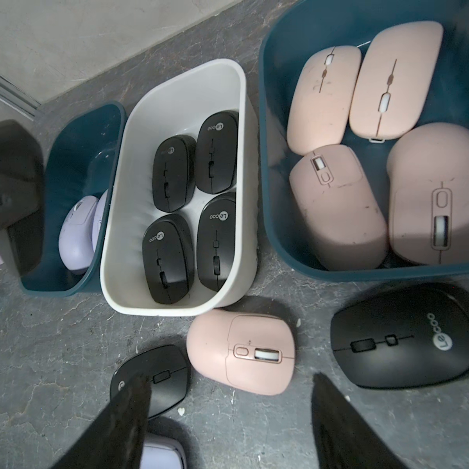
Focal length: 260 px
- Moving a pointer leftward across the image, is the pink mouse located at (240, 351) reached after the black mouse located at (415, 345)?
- yes
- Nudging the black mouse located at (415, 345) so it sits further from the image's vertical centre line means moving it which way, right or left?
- right
